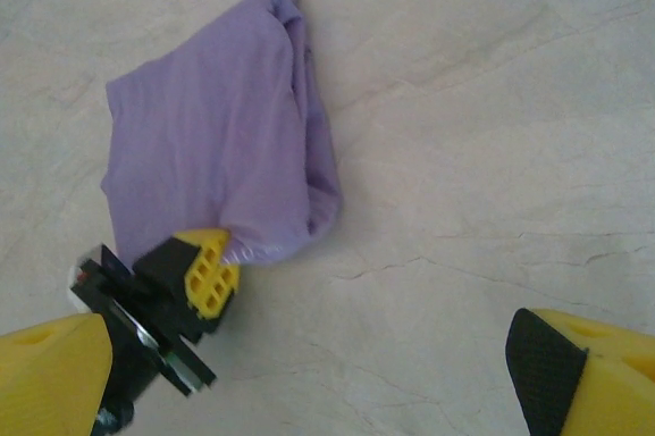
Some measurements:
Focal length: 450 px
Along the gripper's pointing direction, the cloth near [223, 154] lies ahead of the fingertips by 10.4 in.
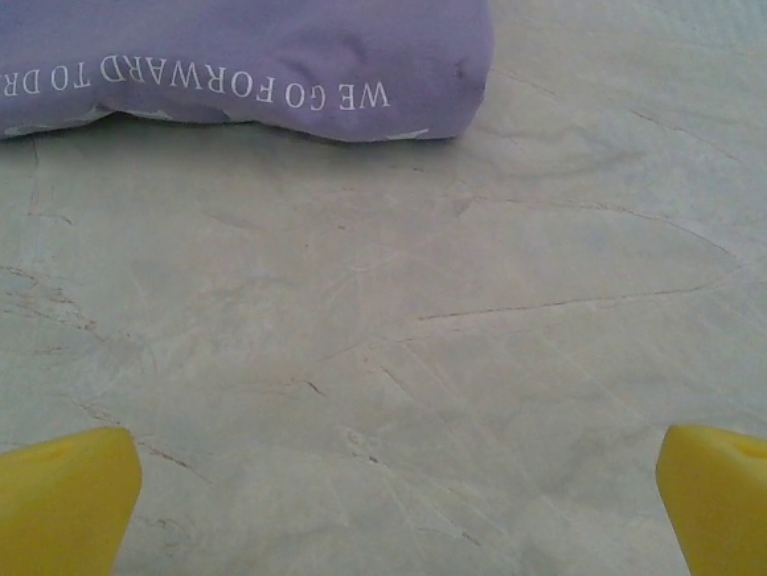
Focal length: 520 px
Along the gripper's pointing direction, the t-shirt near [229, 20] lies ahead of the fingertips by 6.0 in.
